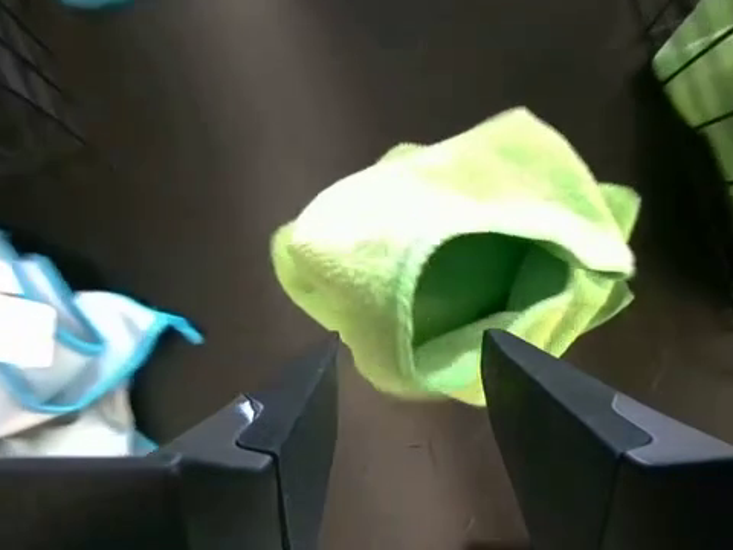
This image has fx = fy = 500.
Of the spot at (x=663, y=232) and the spot at (x=706, y=40), the one nearer the lens is the spot at (x=706, y=40).
Of the spot at (x=367, y=445) and the spot at (x=524, y=469), the one nearer the lens is the spot at (x=524, y=469).
The range from the camera to the spot at (x=283, y=110) is two hundred seventy-eight millimetres.
The depth of the spot at (x=66, y=401) is two hundred fifty-two millimetres.
The spot at (x=474, y=485) lies at roughly two hundred eighty-three millimetres from the camera.
